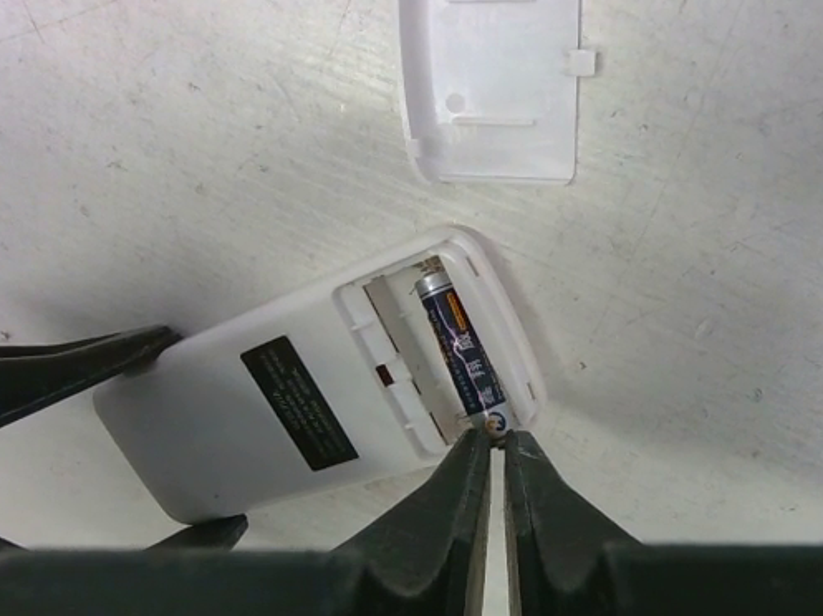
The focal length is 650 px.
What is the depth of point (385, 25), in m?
0.136
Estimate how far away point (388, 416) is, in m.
0.165
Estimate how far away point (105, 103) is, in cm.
16.0
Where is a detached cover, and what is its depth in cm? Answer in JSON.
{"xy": [487, 67], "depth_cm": 13.5}
